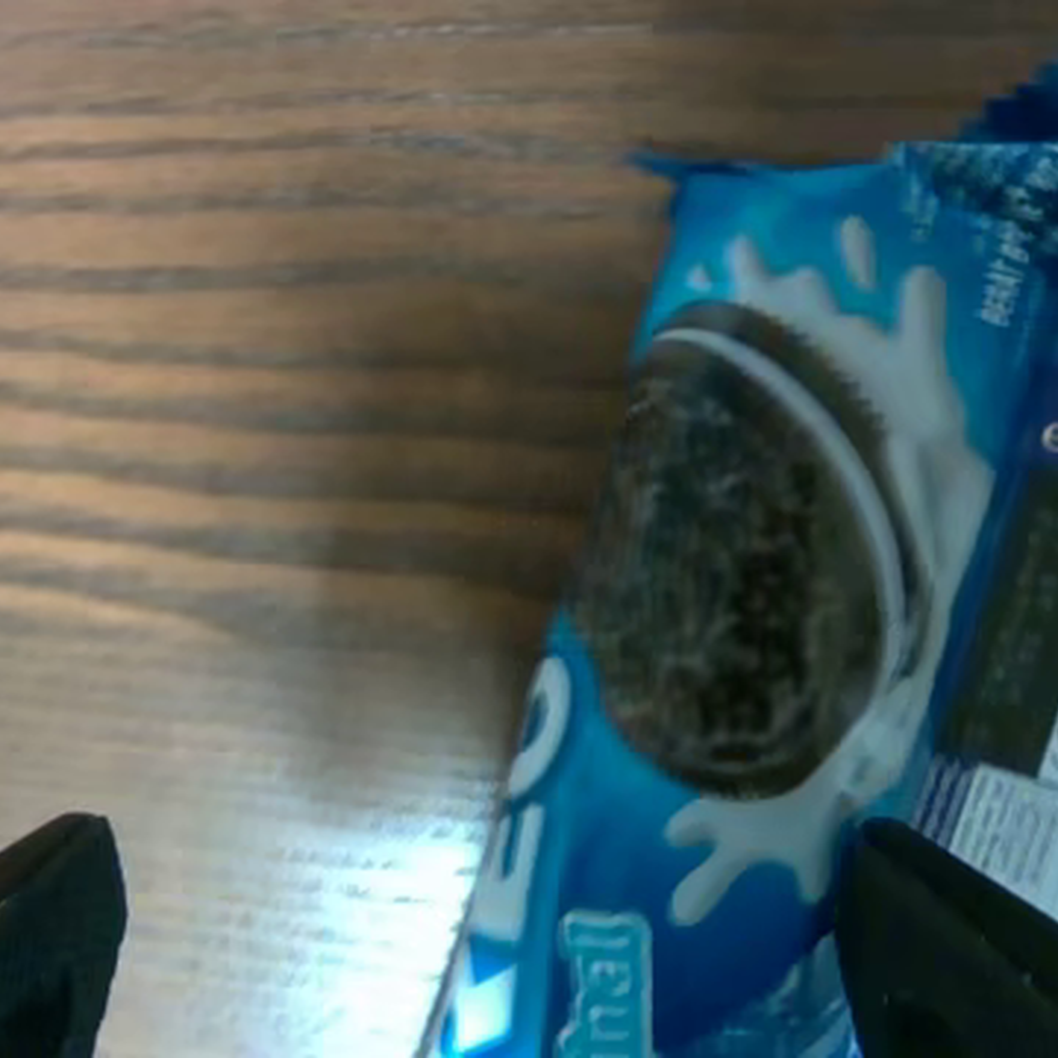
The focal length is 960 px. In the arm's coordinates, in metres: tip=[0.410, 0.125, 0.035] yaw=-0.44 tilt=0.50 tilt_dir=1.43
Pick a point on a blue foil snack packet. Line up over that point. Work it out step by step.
Blue foil snack packet: at (859, 304)
Where the gripper would land: (472, 845)
Error right in the picture ≈ 0.038 m
Error up in the picture ≈ 0.056 m
Picture right, in the arm's axes = (cos(yaw), sin(yaw)) = (cos(-0.44), sin(-0.44)) = (0.905, -0.426)
Picture up, in the arm's axes = (-sin(yaw), cos(yaw)) = (0.426, 0.905)
Move = error right · picture right + error up · picture up = 0.038 · (0.905, -0.426) + 0.056 · (0.426, 0.905) = (0.058, 0.034) m
Target = tip + move = (0.410, 0.125) + (0.058, 0.034) = (0.468, 0.159) m
Distance to move = √(0.058² + 0.034²) = 0.067 m
Already lined up (within 0.02 m)? 0.067 ≥ 0.02, so no
